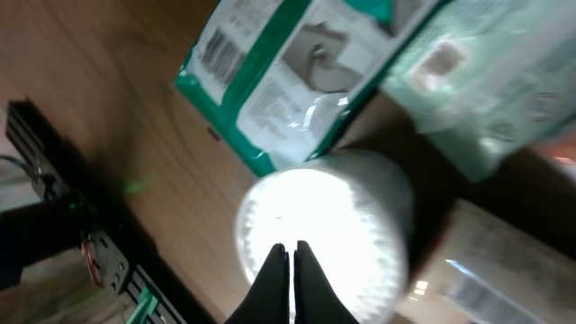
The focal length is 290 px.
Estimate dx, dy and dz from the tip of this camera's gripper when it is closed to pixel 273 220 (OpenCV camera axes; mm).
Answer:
(-6, -7, 44)

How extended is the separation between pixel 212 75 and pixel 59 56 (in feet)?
0.83

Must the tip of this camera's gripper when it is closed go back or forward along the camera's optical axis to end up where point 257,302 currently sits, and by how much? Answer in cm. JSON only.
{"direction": "back", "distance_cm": 3.5}

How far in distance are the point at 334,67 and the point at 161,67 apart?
0.575ft

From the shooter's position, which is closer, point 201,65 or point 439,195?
point 439,195

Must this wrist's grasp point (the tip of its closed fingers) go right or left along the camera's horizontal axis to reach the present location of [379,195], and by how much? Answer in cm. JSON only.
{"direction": "right", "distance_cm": 4.0}

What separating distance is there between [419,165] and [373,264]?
85 mm

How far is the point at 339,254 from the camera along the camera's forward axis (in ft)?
0.40

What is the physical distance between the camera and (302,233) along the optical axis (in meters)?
0.13

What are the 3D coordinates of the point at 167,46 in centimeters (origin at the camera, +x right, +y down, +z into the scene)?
(-10.4, -10.1, 25.8)

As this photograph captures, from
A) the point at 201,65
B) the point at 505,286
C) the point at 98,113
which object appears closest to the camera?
the point at 505,286

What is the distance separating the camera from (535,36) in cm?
12.3

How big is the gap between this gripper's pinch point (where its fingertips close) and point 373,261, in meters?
0.04

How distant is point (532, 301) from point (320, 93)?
135 mm

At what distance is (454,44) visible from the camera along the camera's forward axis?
14.1cm

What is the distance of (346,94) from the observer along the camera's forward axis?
0.543 feet

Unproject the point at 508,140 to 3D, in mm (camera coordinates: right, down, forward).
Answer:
(108, -10, 140)

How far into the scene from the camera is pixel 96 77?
0.32 meters

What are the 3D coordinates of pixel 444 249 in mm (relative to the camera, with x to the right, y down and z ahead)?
(66, 37, 121)

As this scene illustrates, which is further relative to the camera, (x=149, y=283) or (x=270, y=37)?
(x=149, y=283)

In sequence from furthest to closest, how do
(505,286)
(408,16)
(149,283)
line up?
(149,283)
(408,16)
(505,286)

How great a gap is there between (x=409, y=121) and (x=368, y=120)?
0.03 meters

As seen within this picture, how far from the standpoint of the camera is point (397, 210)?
0.425ft

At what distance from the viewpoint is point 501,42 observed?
13.0cm

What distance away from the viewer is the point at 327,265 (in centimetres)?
12.6

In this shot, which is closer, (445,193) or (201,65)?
(445,193)
